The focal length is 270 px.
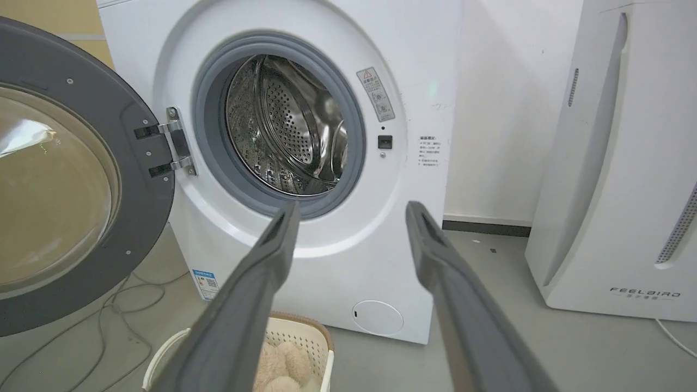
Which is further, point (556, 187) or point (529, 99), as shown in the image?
point (529, 99)

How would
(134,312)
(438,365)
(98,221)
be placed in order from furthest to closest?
(134,312)
(438,365)
(98,221)

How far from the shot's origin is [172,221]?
0.623 metres

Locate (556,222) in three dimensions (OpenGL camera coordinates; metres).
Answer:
(0.499, -0.068, -0.628)

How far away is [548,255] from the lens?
0.661 m

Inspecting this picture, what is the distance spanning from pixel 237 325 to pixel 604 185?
665 mm

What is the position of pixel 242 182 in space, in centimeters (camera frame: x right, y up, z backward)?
(-22.6, 2.5, -57.4)

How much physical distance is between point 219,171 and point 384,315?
45.9 cm

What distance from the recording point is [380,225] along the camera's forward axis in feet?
1.560

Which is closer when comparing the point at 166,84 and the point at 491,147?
the point at 166,84

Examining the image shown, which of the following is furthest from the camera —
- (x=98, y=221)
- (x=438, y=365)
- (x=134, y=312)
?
(x=134, y=312)

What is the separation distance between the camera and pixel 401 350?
1.980 feet

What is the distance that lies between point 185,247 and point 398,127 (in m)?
0.580

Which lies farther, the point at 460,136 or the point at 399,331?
the point at 460,136

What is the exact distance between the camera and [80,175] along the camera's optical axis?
0.399m

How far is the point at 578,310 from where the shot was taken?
0.639m

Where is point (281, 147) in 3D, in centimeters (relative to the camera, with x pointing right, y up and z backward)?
(-22.6, 15.8, -91.8)

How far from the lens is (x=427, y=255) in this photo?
0.275 feet

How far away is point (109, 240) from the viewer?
454mm

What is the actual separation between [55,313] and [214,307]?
60.0cm

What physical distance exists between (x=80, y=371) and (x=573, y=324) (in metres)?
1.181

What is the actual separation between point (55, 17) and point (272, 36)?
0.914 meters

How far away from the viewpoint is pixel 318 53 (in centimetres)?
39.7
